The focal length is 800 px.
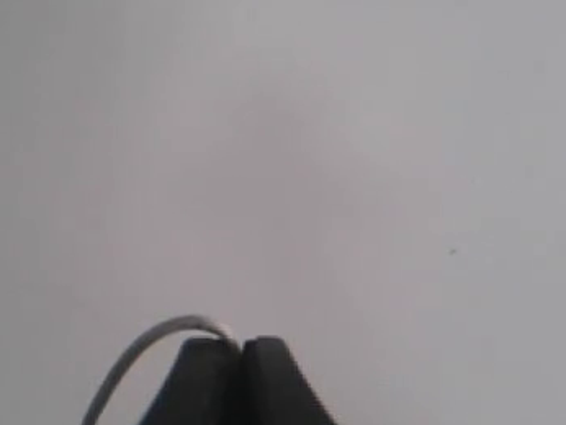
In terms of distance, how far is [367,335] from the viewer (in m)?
0.60

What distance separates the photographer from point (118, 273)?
65.6 cm

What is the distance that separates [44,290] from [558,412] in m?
0.41

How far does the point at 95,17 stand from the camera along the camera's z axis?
631 mm

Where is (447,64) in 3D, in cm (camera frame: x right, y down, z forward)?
(11.2, -10.2, 55.7)

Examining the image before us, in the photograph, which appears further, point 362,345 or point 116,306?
point 116,306

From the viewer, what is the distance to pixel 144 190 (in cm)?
63.9

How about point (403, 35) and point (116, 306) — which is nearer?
point (403, 35)

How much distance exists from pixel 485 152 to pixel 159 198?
0.25 meters

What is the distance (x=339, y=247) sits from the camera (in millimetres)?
597

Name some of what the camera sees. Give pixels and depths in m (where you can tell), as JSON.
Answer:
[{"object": "plain pale wall", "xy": [363, 58], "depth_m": 0.573}, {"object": "cable", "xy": [110, 391]}]

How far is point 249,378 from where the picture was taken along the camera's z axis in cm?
10.4

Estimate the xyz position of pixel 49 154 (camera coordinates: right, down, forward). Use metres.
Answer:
(-0.194, -0.048, 0.661)

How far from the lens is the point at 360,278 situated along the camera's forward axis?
1.956 feet

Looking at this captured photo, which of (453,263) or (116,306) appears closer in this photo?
(453,263)

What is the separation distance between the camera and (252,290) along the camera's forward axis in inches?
24.52

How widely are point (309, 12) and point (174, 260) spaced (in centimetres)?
22.0

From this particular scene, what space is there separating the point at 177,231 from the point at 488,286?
23.6 cm
